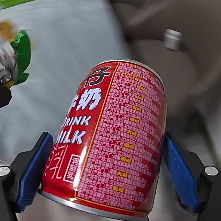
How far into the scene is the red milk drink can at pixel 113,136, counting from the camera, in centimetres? About 8.7 cm from the camera.
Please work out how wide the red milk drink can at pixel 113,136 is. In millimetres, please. It's about 58 mm across.
